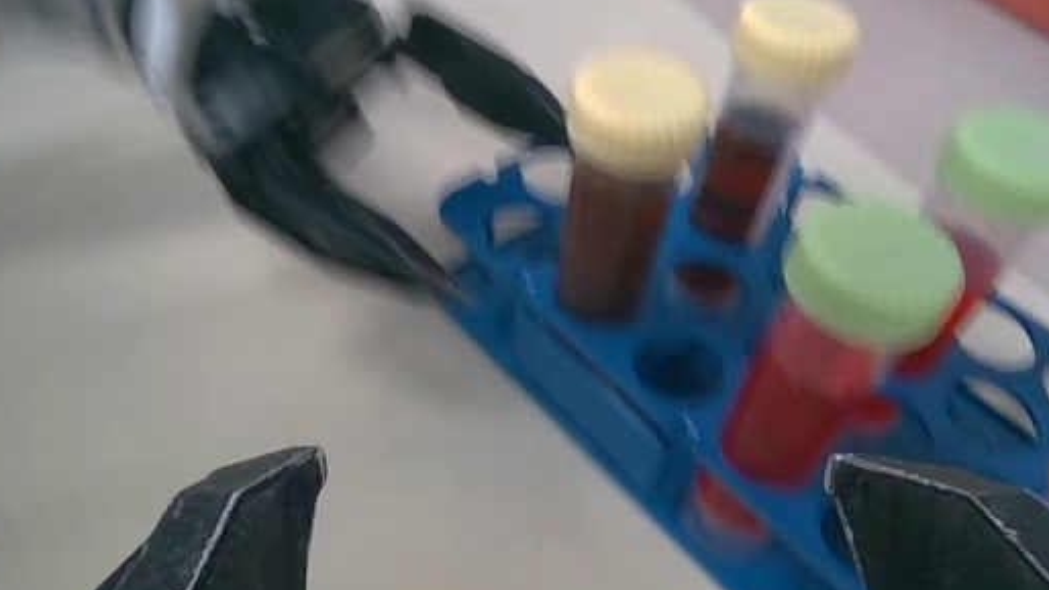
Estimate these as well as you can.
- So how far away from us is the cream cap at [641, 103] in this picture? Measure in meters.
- Roughly 0.197 m from the viewpoint.
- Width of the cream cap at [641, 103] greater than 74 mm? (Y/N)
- N
